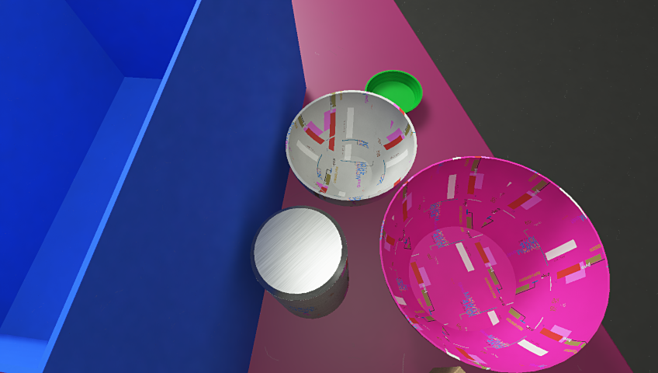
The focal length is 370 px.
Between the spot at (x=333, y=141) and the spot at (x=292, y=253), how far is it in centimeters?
18.6 cm

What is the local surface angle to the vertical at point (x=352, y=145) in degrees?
46 deg

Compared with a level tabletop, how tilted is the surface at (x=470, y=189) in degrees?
68 deg

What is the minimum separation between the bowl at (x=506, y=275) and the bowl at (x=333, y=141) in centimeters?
1.2 cm

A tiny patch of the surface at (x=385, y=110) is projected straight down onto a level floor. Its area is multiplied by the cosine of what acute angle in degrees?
78 deg

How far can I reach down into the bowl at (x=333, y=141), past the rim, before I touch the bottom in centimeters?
6.8 cm

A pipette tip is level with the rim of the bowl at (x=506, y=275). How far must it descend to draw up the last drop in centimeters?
8.5 cm

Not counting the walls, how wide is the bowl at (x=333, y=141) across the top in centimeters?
12.4 cm

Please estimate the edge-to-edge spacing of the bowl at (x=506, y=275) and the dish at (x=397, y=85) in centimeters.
12.5 cm

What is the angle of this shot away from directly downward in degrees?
27 deg

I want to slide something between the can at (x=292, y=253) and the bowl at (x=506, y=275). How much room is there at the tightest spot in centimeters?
2.5 cm

